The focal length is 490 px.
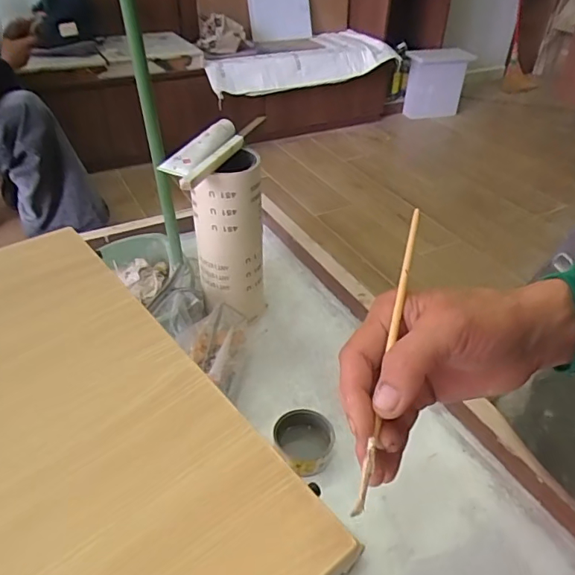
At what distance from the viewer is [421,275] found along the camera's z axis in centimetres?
176.0

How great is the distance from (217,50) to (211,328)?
1.810m

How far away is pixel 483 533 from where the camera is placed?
62.7cm

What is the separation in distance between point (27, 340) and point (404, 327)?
0.935ft

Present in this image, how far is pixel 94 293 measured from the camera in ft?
1.359

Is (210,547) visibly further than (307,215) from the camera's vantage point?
No

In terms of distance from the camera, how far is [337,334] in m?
0.906

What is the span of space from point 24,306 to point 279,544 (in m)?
0.286

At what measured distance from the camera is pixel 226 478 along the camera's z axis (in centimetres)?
28.8

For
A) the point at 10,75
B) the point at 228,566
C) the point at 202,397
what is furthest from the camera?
the point at 10,75

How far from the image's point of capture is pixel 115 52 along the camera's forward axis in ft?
6.231

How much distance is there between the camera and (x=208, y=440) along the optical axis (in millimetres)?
308

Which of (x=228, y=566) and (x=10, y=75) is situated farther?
(x=10, y=75)

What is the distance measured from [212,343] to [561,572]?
21.57 inches

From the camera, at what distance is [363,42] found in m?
2.432

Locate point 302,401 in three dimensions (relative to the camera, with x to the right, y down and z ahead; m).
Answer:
(0.024, 0.178, 0.772)

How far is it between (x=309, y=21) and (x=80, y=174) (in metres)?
1.670

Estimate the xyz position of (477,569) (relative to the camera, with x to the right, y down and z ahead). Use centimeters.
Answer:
(22.9, 34.0, 59.3)

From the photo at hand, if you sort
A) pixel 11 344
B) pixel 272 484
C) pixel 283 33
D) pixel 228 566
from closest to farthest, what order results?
pixel 228 566
pixel 272 484
pixel 11 344
pixel 283 33

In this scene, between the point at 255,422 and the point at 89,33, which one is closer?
the point at 255,422

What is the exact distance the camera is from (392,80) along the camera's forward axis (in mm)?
2658

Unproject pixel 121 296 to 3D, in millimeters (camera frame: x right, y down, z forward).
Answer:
(-137, 8, 407)

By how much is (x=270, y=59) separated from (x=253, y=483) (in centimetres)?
224.0
